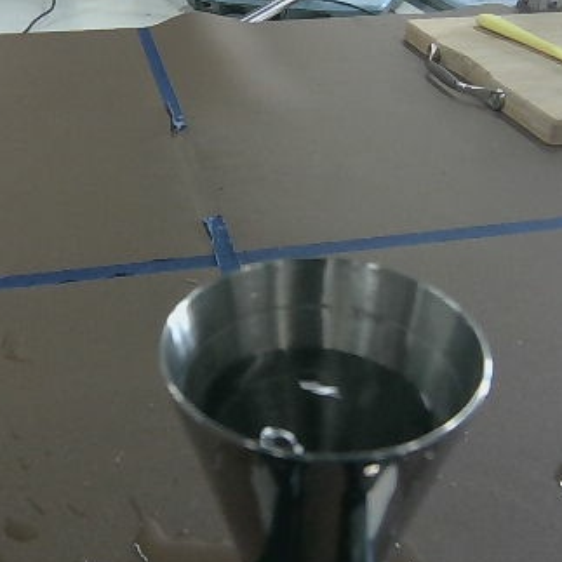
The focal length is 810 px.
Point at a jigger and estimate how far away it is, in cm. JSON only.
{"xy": [326, 380], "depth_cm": 15.3}
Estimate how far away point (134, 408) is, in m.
0.278
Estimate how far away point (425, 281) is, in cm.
35.1
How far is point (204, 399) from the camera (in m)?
0.144
